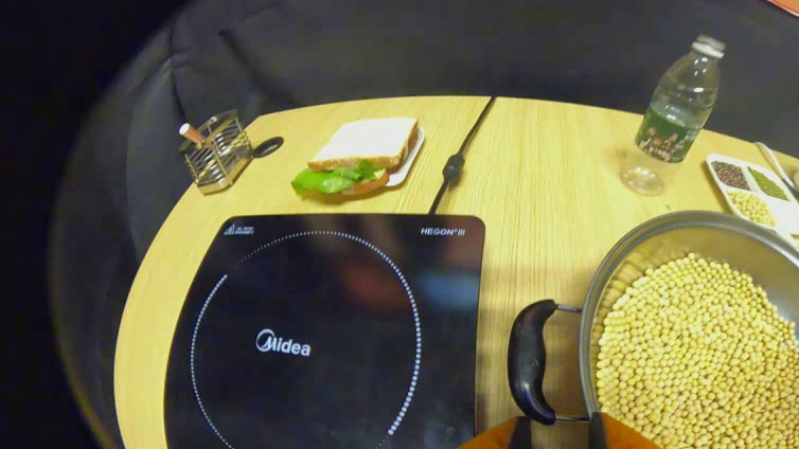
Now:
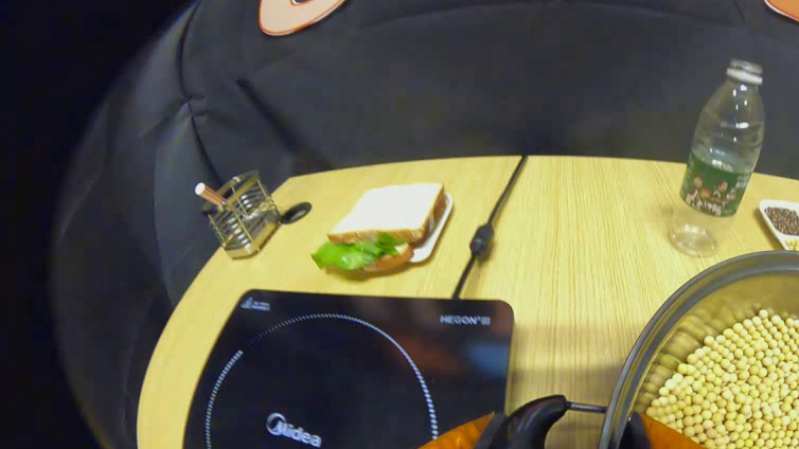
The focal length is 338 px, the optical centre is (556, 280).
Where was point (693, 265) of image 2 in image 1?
[641, 202]
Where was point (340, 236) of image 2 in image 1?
[320, 164]
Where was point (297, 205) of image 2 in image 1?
[269, 140]
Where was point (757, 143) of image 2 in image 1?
[709, 105]
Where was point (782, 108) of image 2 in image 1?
[744, 79]
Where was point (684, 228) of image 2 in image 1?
[635, 169]
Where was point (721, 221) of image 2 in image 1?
[669, 167]
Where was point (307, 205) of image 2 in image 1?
[280, 140]
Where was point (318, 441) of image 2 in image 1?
[307, 350]
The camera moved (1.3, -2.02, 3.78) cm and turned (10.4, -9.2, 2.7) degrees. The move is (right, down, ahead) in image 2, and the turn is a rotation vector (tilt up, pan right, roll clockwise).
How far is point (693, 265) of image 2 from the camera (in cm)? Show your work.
Match in image 1: (641, 202)
Lens distortion: too large to triangulate
Depth ≈ 29.4 cm
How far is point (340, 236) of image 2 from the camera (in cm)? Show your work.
Match in image 1: (320, 164)
Lens distortion: too large to triangulate
Depth ≈ 27.6 cm
